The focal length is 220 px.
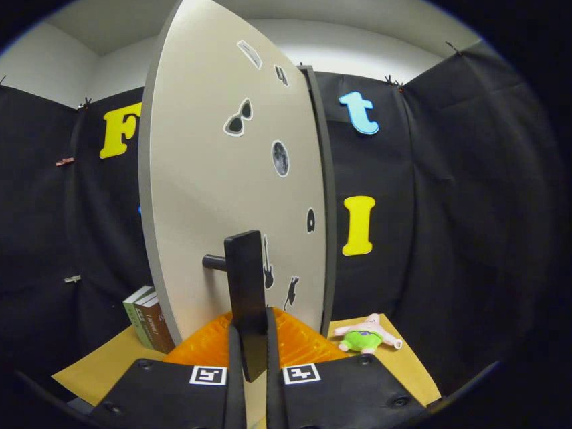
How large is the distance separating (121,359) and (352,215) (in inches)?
46.15

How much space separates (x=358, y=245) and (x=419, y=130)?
746mm

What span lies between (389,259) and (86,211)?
1.505 m

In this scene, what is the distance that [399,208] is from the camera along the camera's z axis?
975mm

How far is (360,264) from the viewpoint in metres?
1.001

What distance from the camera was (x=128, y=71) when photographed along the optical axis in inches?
32.58

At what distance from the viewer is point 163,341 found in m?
0.495

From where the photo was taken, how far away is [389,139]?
947mm

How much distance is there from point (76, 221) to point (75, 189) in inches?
7.64

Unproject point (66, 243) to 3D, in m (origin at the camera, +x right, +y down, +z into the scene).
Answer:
(-1.050, 0.164, 0.652)

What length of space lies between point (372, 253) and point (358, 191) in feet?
1.124

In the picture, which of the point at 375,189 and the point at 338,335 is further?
the point at 375,189

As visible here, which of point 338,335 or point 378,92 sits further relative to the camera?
point 378,92

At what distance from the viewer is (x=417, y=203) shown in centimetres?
95.9

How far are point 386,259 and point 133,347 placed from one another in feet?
3.914

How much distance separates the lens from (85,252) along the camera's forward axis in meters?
0.709

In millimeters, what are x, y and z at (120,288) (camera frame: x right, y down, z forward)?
(-763, 409, 757)

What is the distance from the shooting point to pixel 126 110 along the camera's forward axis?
772 millimetres

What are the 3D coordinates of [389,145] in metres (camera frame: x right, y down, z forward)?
(0.522, -0.382, 0.951)

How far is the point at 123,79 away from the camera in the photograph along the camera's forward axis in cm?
82.3
